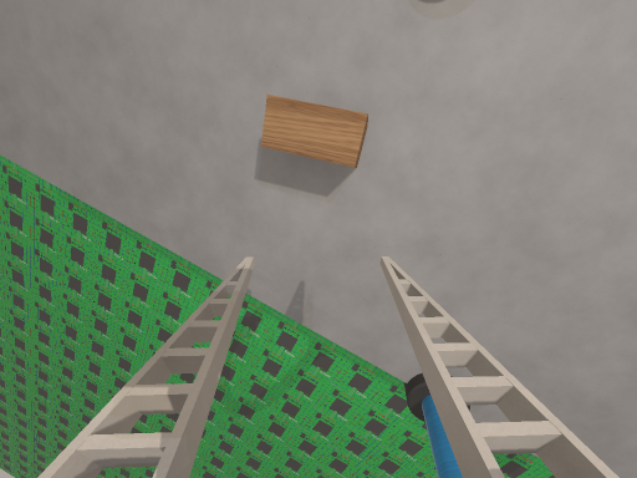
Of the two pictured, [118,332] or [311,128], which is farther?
[118,332]

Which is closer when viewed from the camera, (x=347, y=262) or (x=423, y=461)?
(x=347, y=262)

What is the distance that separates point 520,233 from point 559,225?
39 millimetres

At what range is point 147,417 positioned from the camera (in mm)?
1655

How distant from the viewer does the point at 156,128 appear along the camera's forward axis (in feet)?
1.10

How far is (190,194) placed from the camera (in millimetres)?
355

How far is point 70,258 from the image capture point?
133.9 cm

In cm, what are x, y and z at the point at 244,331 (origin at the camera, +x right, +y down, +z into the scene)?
(-39.9, 50.0, 123.2)

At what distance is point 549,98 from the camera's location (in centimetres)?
23.8

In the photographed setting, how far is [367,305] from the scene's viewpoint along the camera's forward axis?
1.144ft

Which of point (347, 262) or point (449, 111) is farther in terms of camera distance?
point (347, 262)

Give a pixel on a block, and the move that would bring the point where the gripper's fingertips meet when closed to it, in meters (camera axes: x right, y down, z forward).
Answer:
(314, 130), offset (-0.004, -0.124, 0.082)

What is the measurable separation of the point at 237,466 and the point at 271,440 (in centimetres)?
45.3

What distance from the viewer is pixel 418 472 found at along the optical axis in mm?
1273

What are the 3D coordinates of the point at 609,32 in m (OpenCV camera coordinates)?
(0.274, -0.194, 0.216)

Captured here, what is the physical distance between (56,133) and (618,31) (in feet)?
2.38

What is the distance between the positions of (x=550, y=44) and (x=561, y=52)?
0.01 metres

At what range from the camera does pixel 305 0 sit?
0.837 feet
